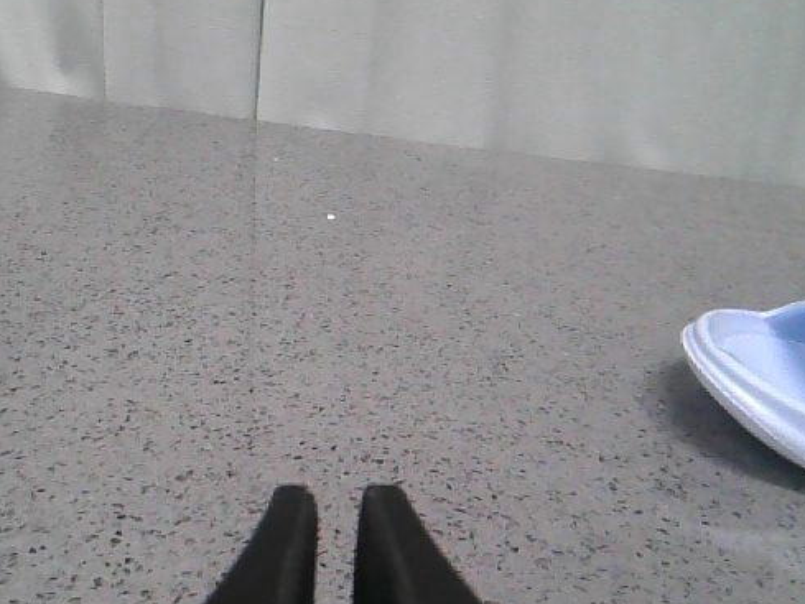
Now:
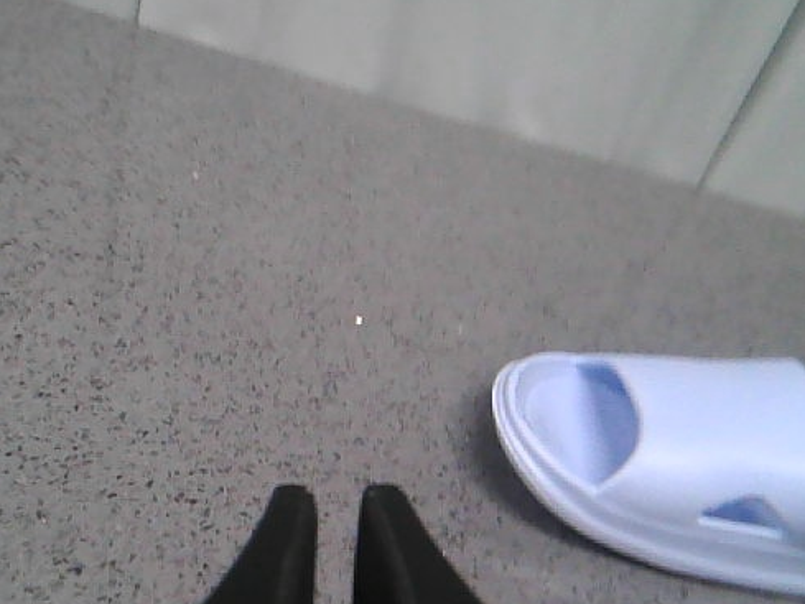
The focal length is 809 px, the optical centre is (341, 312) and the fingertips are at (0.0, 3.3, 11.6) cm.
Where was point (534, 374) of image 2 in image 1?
[723, 325]
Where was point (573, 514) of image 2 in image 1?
out of view
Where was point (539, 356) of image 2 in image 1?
[724, 310]
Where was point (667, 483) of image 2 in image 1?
out of view
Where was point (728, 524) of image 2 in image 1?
out of view
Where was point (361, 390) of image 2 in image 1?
[533, 369]
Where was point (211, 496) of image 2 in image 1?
[397, 457]
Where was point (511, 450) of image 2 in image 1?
[718, 387]
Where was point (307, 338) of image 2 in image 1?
[466, 330]
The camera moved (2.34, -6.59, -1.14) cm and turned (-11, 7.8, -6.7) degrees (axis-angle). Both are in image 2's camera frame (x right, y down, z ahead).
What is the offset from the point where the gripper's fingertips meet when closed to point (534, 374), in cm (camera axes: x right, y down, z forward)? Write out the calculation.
Match in image 1: (723, 325)
Lens distortion: small
Corrected for the turn = (723, 325) rotated by (11, -7.8, 6.7) degrees = (604, 209)
Disparity in y = 209 − 374 = -165 px
Pixels from centre = 209 − 312 = -103 px
Depth = (focal length × move down − pixels from centre × move ahead) / disparity = (809 × (-6.59) − (-103) × (-1.14)) / (-165) = (-5331.31 − 117.42) / (-165) = -5448.73 / (-165) = 33.0 cm
Right of the camera = (x − centre x) × depth / focal length = (534 − 341) × 33.0 / 809 = 7.9 cm
Down from the camera = (y − centre y) × depth / focal length = (374 − 312) × 33.0 / 809 = 2.5 cm
Offset = (right, down, depth) − fingertips = (7.9, 2.5, 33.0) − (0.0, 3.3, 11.6) = (7.9, -0.8, 21.4) cm
Would the fingertips close on that exact spot? no
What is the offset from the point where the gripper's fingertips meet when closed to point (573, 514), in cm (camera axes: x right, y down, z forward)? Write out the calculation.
Match in image 1: out of view, so can't triangulate
Depth by eye ≈ 28.6 cm
Right of the camera = (x − centre x) × depth / focal length = (573 − 341) × 28.6 / 809 = 8.2 cm
Down from the camera = (y − centre y) × depth / focal length = (514 − 312) × 28.6 / 809 = 7.1 cm
Offset = (right, down, depth) − fingertips = (8.2, 7.1, 28.6) − (0.0, 3.3, 11.6) = (8.2, 3.8, 17.0) cm
Would the fingertips close on that exact spot? no
